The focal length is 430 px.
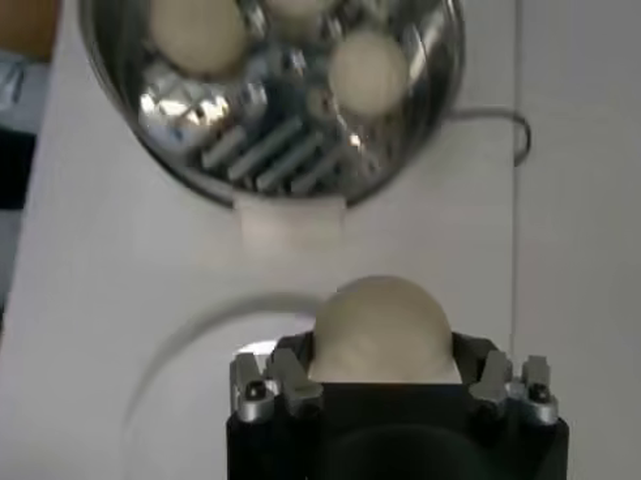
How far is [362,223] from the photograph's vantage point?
542mm

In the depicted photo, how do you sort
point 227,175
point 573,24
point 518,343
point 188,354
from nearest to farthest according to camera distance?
point 227,175 → point 188,354 → point 518,343 → point 573,24

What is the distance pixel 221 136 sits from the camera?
385 mm

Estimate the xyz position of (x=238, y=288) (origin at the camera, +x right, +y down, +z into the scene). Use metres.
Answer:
(-0.095, 0.057, 0.513)

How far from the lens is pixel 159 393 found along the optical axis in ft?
1.55

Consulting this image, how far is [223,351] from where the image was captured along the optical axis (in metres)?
0.49

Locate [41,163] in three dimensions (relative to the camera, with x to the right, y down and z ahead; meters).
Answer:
(-0.311, -0.086, 0.510)

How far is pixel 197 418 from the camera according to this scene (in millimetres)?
483

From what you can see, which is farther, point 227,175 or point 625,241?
point 625,241

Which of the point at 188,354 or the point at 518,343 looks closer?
the point at 188,354

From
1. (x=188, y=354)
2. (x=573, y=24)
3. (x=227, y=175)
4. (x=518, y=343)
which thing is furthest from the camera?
(x=573, y=24)

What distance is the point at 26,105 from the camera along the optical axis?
988mm

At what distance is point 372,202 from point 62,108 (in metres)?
0.38

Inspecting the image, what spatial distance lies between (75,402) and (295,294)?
0.26 m

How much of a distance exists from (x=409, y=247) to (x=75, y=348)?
0.40 m

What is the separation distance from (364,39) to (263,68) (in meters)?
0.10

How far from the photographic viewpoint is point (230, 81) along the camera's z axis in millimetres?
390

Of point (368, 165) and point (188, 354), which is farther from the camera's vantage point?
point (188, 354)

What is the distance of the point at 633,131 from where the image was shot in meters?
0.61

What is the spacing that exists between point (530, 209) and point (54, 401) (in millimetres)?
622

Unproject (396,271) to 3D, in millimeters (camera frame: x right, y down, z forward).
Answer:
(98, 41, 540)

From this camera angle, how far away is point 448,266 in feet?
1.80

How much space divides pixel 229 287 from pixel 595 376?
506 mm
